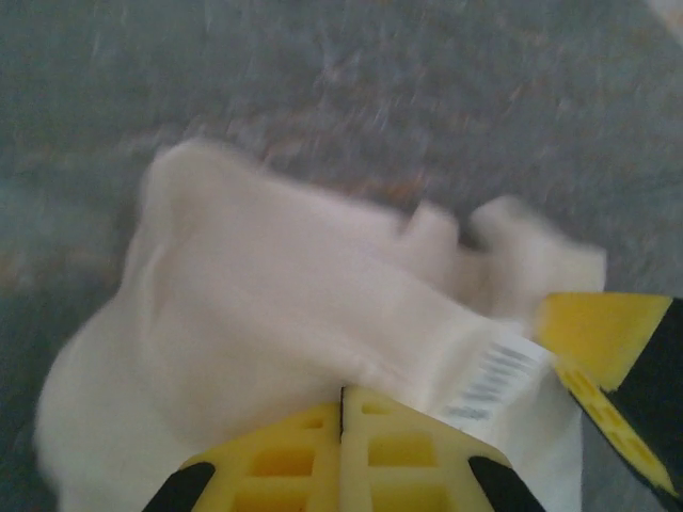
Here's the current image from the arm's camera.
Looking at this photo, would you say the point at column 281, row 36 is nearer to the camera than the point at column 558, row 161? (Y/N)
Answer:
Y
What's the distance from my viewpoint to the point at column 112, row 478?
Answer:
10.6 cm
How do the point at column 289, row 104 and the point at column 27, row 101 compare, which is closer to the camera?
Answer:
the point at column 27, row 101
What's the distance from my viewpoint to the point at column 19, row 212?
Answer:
10.6 cm
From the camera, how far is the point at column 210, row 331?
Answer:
11.5 cm
